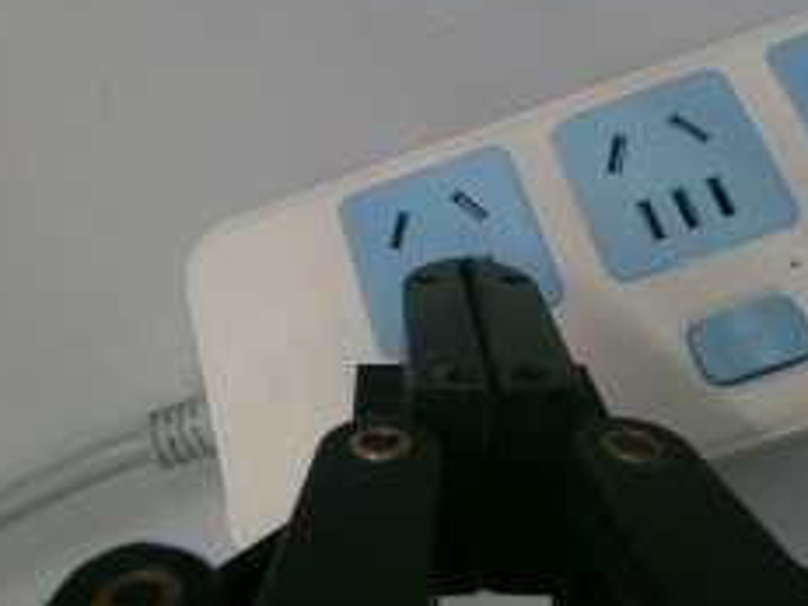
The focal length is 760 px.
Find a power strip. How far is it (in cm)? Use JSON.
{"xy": [802, 218], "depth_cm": 12.7}
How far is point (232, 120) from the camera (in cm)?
19.4
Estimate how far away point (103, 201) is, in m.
0.19
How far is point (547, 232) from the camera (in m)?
0.14
